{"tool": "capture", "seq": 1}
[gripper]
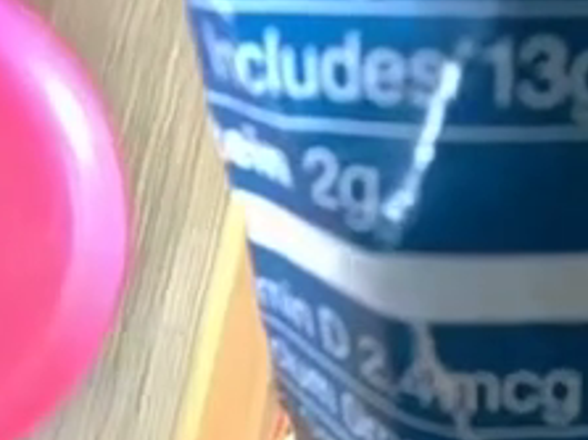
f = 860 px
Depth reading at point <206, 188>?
438 mm.
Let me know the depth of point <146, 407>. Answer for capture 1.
417 mm.
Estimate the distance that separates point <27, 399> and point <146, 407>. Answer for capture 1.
73 mm.
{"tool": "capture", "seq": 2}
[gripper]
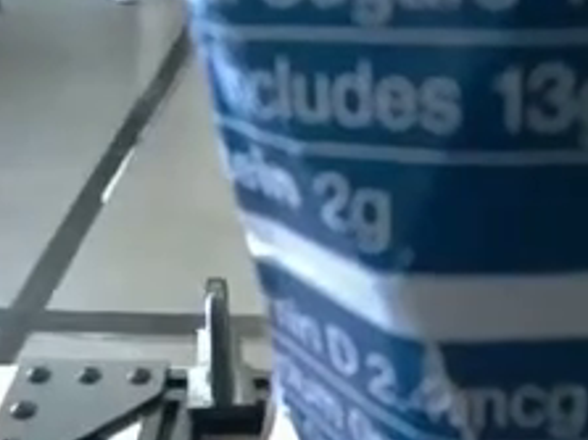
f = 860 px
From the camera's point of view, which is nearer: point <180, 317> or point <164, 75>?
Point <180, 317>.
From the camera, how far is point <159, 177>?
2266 mm.
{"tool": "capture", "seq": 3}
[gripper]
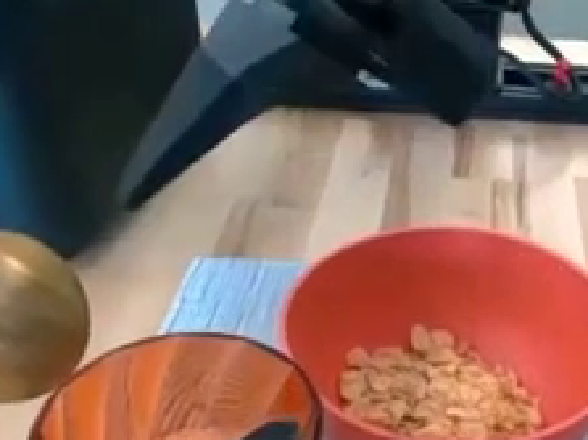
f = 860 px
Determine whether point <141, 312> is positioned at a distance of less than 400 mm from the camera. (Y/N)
N.
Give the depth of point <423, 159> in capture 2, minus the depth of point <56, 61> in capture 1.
-314 mm.
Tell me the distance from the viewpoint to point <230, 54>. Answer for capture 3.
258 mm.
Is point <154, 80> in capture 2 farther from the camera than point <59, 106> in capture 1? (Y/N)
Y.
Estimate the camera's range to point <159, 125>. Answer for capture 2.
2526 mm.
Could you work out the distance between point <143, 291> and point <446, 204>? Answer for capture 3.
208 mm.
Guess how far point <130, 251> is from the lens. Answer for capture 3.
549 mm.
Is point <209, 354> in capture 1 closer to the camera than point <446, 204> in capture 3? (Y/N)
Y.
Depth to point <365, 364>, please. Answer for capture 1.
55 mm.
